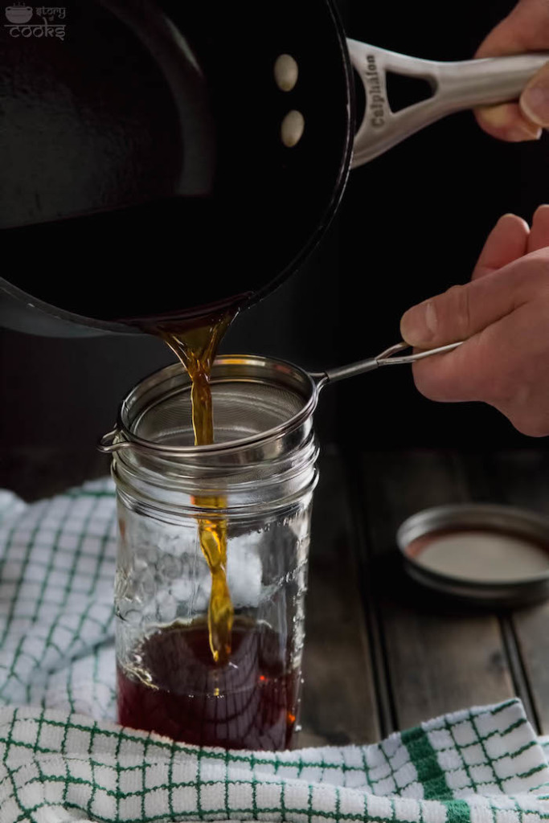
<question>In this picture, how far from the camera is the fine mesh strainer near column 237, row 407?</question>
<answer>80.1 centimetres.</answer>
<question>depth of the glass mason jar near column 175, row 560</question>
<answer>79.3 centimetres.</answer>
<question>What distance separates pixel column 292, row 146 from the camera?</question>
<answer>77.9 centimetres.</answer>
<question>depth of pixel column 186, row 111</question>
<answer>77.1 centimetres.</answer>
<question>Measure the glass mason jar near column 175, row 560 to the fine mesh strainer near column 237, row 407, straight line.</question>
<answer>7.6 centimetres.</answer>
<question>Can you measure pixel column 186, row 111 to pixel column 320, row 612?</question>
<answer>29.3 centimetres.</answer>
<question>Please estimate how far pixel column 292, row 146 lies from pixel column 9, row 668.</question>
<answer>28.3 centimetres.</answer>
